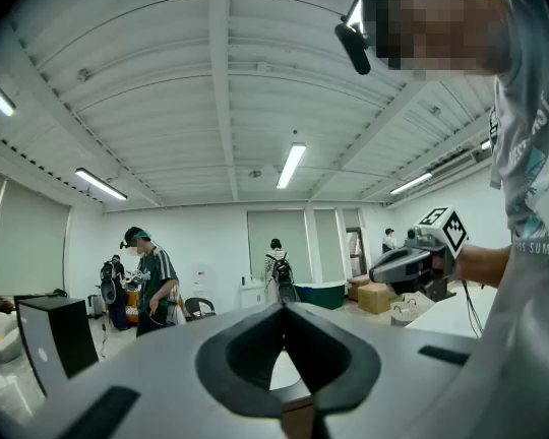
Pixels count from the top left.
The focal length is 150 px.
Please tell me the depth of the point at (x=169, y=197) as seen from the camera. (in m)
Looks like 3.269 meters.

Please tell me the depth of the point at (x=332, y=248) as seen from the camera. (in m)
Looks like 3.944 meters.

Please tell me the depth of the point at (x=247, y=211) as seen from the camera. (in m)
Looks like 3.751 meters.

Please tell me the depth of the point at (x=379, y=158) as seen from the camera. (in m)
Looks like 2.492 meters.

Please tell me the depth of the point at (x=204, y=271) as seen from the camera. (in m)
Looks like 3.045 meters.

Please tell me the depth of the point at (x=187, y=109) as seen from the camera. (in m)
Looks like 1.345 meters.

